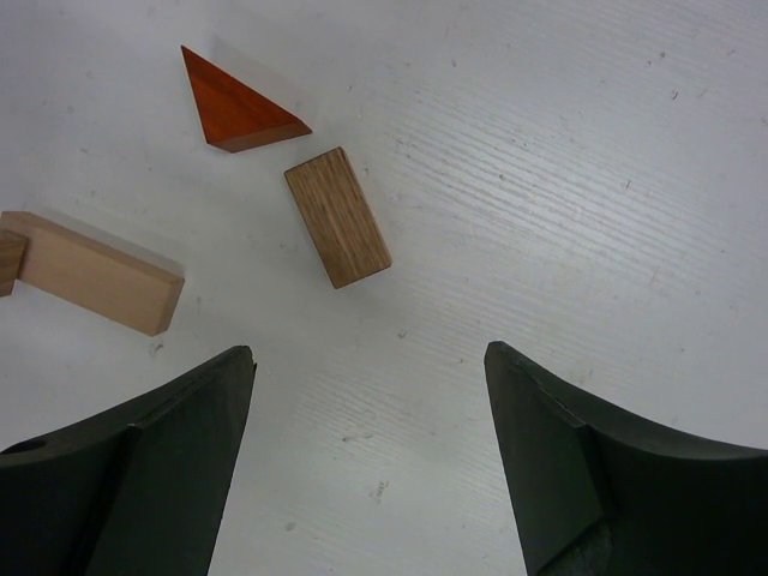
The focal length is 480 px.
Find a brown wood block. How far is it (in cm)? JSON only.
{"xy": [238, 119], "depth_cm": 19.9}
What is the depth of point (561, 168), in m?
0.222
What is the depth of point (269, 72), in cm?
22.3
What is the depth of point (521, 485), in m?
0.112
